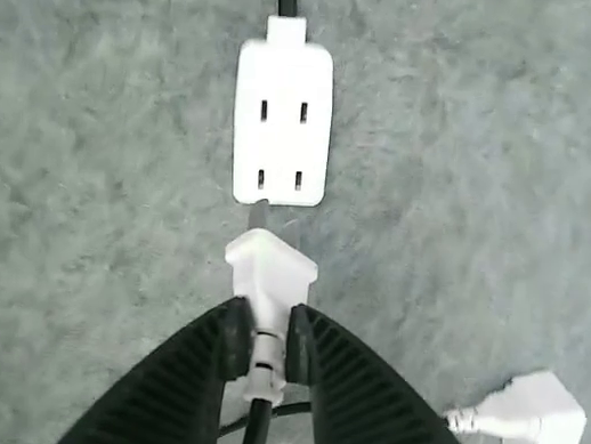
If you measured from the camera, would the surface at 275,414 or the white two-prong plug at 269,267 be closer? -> the white two-prong plug at 269,267
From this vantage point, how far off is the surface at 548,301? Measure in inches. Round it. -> 9 inches
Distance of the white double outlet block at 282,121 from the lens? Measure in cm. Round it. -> 16 centimetres
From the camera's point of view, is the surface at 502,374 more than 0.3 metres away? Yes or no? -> no
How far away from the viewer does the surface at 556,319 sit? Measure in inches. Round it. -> 9 inches
